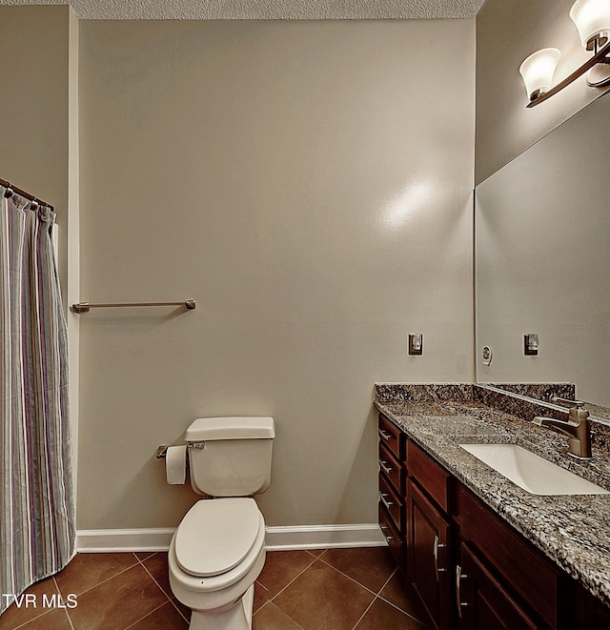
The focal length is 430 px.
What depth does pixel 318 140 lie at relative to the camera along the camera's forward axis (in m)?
2.28

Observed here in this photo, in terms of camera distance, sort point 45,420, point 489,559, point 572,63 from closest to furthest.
point 489,559 → point 572,63 → point 45,420

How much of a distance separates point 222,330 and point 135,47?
154 centimetres

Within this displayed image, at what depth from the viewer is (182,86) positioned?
7.43ft

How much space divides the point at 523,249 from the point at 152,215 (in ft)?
5.90

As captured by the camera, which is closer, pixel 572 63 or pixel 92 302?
pixel 572 63

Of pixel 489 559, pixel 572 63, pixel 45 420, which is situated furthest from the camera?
pixel 45 420

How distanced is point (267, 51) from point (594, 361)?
82.7 inches

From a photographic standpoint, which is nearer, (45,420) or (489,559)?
(489,559)

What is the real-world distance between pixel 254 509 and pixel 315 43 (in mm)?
2316

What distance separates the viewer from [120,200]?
2.25 meters

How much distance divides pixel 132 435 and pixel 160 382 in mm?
306

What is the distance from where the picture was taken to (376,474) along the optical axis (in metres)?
2.29

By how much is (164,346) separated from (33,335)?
58 centimetres

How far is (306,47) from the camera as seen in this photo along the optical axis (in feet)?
7.48

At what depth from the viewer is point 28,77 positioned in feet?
7.20

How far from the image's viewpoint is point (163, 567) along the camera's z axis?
208 cm

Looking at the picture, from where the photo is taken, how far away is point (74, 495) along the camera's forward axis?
2.15m

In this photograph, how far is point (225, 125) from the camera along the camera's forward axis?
2273 mm

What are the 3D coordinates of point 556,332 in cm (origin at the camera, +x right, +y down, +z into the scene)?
(97, 7, 167)

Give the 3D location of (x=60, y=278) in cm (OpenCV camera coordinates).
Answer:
(-120, -18, 213)

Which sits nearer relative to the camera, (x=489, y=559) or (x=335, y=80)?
(x=489, y=559)

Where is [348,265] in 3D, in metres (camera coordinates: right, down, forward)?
(0.23, -0.26, 2.28)
